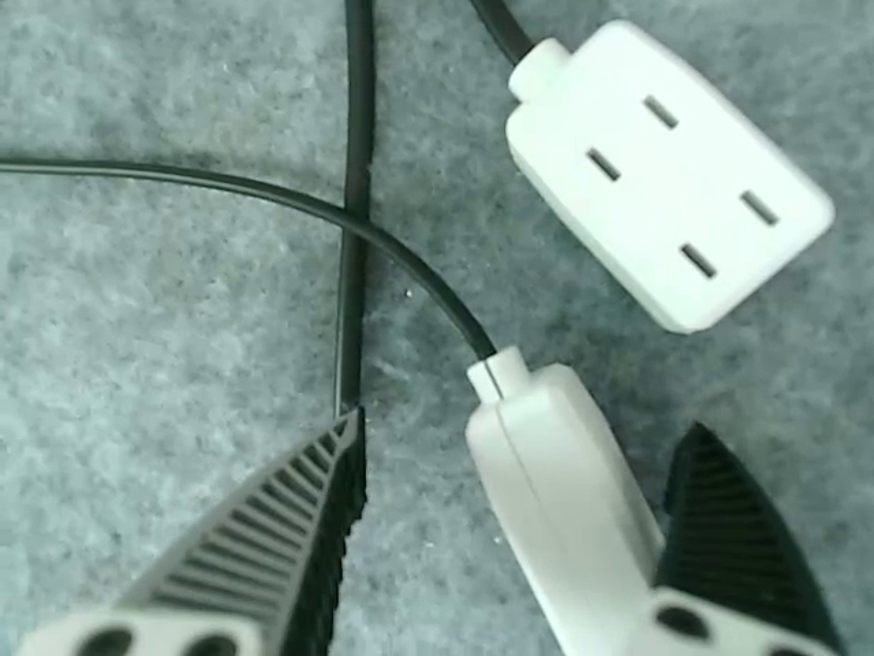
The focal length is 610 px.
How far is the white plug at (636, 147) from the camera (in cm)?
10.5
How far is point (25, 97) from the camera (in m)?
0.14
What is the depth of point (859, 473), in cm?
12.0
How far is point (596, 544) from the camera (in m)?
0.10
